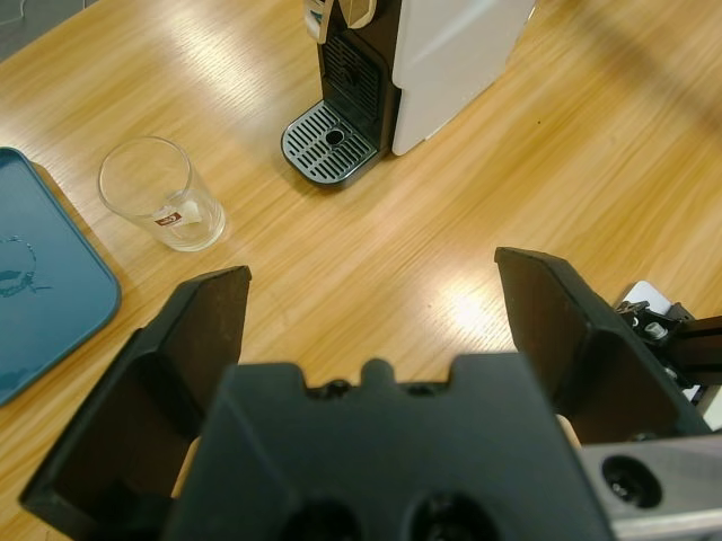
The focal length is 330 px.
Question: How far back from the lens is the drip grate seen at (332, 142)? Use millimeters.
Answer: Somewhere near 346 millimeters.

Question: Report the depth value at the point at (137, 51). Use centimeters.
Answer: About 38.4 centimeters from the camera.

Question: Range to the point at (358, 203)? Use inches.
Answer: It's about 14.1 inches away.

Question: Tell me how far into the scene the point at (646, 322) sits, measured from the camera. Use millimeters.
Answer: Close to 313 millimeters.

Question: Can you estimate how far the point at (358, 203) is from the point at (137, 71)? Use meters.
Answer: Just about 0.300 meters.

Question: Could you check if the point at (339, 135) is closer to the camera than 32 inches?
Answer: Yes

